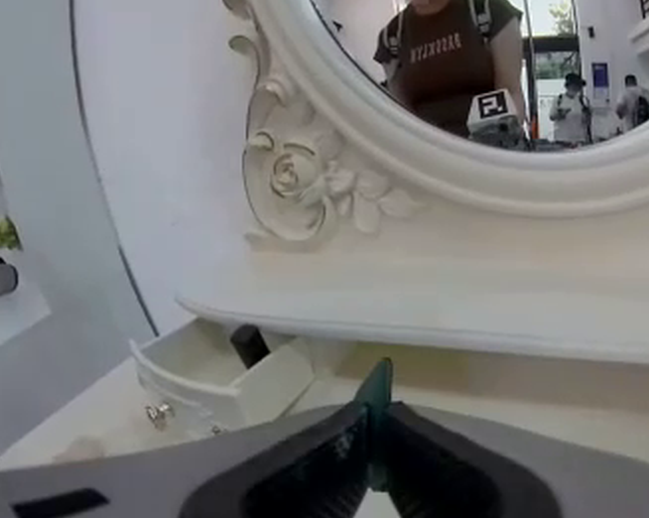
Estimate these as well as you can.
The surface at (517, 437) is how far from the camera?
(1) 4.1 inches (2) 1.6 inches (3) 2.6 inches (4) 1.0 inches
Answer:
3
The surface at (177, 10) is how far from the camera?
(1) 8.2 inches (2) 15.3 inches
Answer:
2
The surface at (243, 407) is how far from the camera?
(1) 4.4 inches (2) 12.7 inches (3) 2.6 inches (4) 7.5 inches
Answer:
4
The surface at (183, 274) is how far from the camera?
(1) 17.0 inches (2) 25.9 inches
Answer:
2
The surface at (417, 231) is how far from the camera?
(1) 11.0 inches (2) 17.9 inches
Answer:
1
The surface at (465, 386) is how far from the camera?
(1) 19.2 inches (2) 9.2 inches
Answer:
2
